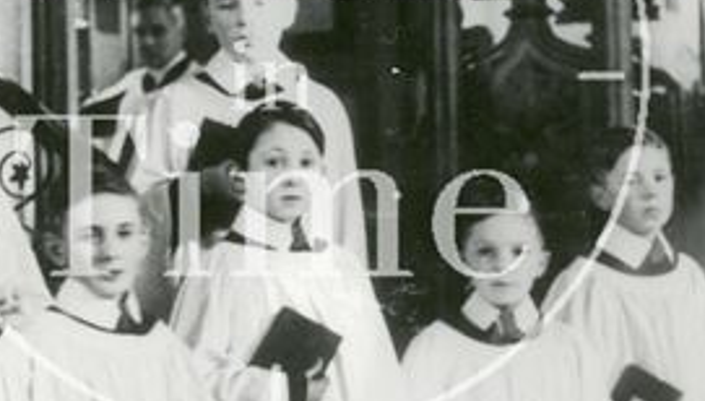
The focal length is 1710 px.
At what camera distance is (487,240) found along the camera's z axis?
256 centimetres

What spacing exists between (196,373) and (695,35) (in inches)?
35.4

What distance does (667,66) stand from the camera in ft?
8.44

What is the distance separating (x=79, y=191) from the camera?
2581 mm

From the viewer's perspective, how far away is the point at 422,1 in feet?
8.45

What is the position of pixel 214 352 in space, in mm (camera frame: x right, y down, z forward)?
(-205, 226, 2554)

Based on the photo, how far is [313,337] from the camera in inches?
101

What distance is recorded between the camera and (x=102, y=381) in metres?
2.55

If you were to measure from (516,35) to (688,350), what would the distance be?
0.53 m

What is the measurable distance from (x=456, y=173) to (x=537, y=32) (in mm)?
243

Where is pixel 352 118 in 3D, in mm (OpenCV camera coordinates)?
(0, -124, 2578)

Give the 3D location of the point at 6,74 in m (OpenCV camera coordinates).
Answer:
(-0.54, -0.19, 2.62)

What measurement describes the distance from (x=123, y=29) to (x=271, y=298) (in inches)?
18.5

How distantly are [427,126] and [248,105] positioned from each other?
0.90 feet

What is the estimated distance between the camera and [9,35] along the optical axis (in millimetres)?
2618

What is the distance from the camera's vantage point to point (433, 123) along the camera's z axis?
258 cm

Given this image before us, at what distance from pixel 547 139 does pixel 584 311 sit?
0.26m

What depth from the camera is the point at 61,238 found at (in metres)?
2.57
